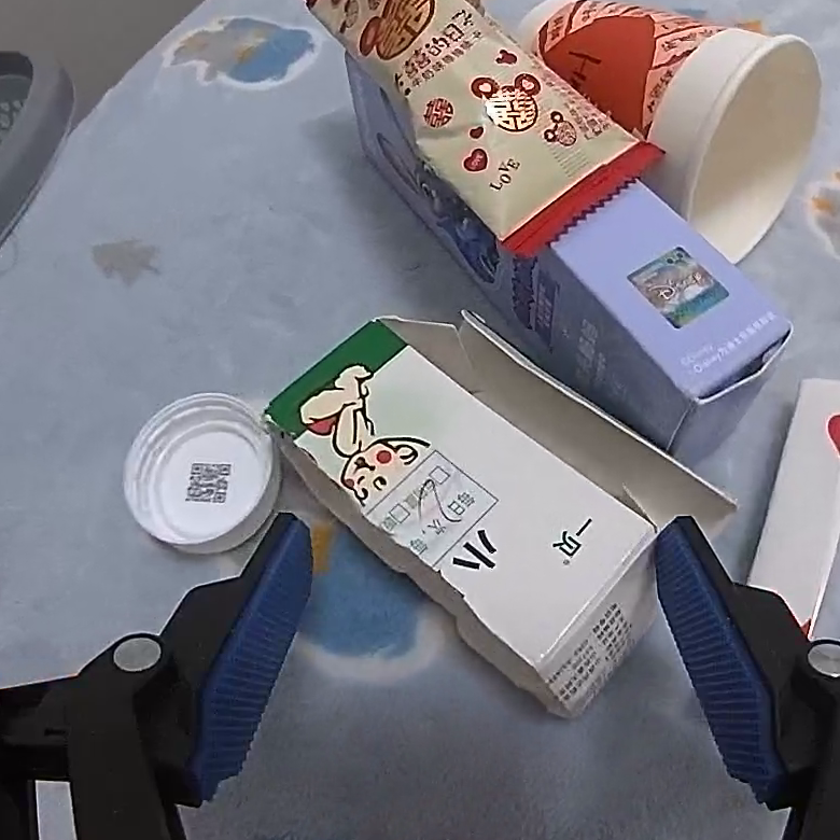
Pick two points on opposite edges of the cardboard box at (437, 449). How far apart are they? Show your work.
Physical span ≈ 8.8 cm
Edges: (320, 360), (653, 614)
Span in pixels = √((653 − 320)² + (614 − 360)²) = 419 px
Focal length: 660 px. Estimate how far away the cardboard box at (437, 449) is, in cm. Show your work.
Depth = focal length × physical span ÷ span in pixels = 660 × 8.8 ÷ 419 = 13.9 cm
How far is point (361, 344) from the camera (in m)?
0.144
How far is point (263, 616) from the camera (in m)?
0.091
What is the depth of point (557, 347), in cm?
15.6
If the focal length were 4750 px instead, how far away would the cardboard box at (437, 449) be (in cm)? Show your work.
Depth = focal length × physical span ÷ span in pixels = 4750 × 8.8 ÷ 419 = 99.8 cm
